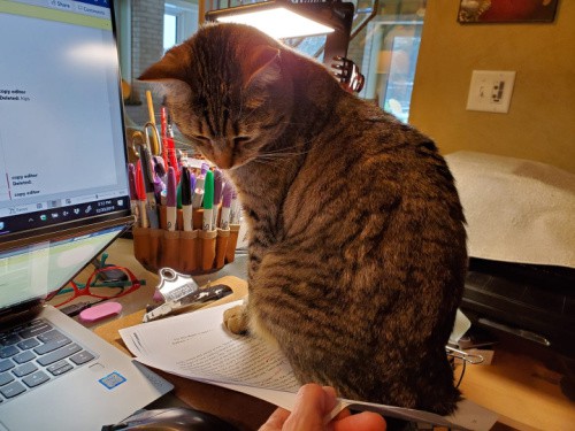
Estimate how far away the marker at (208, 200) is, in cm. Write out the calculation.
Edge pixels: (209, 169), (207, 230)
Real size parallel to the image plane ≈ 13.6 cm
Apparent size = √((209 − 207)² + (230 − 169)²) = 61 px
Focal length ≈ 400 px
Distance from the camera = focal length × real size ÷ apparent size = 400 × 13.6 ÷ 61 = 89.2 cm
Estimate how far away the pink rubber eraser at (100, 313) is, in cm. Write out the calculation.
Edge pixels: (79, 318), (121, 304)
Real size parallel to the image plane ≈ 8.2 cm
Apparent size = √((121 − 79)² + (318 − 304)²) = 44 px
Distance from the camera = focal length × real size ÷ apparent size = 400 × 8.2 ÷ 44 = 74.5 cm
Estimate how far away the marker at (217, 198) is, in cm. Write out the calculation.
Edge pixels: (217, 169), (216, 227)
Real size parallel to the image plane ≈ 13.3 cm
Apparent size = √((217 − 216)² + (227 − 169)²) = 58 px
Distance from the camera = focal length × real size ÷ apparent size = 400 × 13.3 ÷ 58 = 91.7 cm
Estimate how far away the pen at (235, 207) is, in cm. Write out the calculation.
Edge pixels: (234, 189), (233, 224)
Real size parallel to the image plane ≈ 8.5 cm
Apparent size = √((234 − 233)² + (224 − 189)²) = 35 px
Distance from the camera = focal length × real size ÷ apparent size = 400 × 8.5 ÷ 35 = 97.1 cm
